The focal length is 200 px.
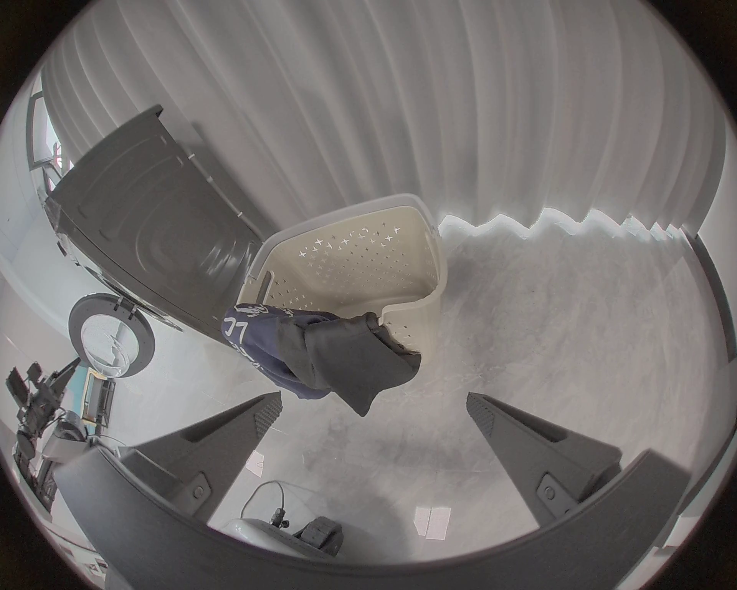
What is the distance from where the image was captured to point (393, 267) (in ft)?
1.751

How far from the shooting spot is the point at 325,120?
1.527 feet

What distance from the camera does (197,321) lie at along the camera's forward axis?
44.9 centimetres

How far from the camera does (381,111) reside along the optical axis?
0.434 meters

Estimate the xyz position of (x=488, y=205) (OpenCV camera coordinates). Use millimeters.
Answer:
(421, -315, 603)

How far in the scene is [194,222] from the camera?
1.417 feet

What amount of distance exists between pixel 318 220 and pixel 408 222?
19.5 centimetres

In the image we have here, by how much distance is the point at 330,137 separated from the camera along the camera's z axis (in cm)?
52.1

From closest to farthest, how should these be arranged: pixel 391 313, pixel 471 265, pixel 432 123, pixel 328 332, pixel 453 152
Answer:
1. pixel 391 313
2. pixel 328 332
3. pixel 432 123
4. pixel 453 152
5. pixel 471 265

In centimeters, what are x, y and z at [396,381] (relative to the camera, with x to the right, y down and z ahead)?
(5.8, 18.1, 39.2)

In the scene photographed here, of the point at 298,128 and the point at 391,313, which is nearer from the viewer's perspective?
the point at 391,313

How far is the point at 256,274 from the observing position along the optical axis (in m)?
0.410

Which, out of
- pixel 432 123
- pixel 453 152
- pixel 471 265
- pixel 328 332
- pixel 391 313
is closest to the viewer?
pixel 391 313

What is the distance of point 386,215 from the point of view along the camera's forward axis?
395 mm

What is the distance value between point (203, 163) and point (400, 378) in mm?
822

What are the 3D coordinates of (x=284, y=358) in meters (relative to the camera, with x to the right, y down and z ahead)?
(-0.132, 0.101, 0.290)

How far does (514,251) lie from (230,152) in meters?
1.081

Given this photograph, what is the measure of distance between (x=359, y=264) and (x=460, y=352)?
36.5 cm

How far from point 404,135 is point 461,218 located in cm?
38.7

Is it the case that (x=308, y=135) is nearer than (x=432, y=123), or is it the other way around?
(x=432, y=123)

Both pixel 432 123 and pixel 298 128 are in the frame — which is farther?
pixel 298 128

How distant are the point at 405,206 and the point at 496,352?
43.7cm

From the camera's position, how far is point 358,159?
0.536 m
